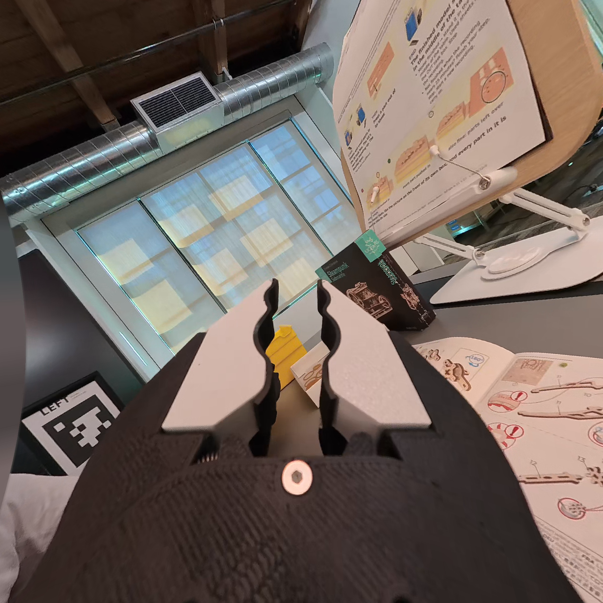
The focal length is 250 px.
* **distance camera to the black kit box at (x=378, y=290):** 403 millimeters
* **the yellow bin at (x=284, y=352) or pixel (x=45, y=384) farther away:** Pixel (x=45, y=384)
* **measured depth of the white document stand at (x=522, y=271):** 337 millimeters
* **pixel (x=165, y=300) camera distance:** 2853 millimeters
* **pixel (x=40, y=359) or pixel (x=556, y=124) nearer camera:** Pixel (x=556, y=124)
